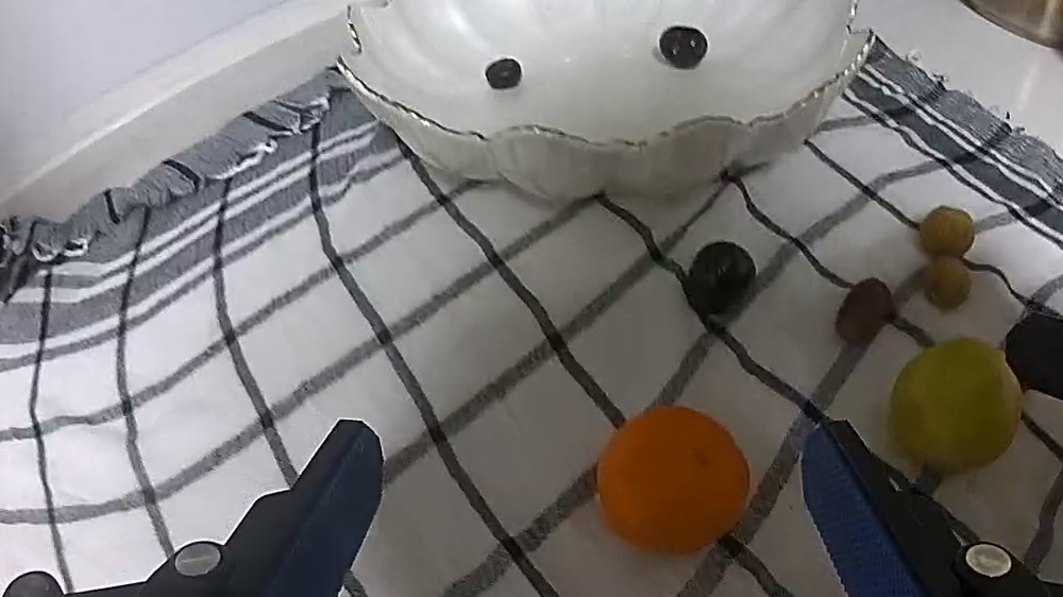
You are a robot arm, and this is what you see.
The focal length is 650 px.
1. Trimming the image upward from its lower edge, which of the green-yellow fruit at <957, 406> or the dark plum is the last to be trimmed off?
the dark plum
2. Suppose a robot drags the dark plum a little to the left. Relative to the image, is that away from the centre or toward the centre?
toward the centre
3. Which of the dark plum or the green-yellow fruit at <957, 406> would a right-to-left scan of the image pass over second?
the dark plum
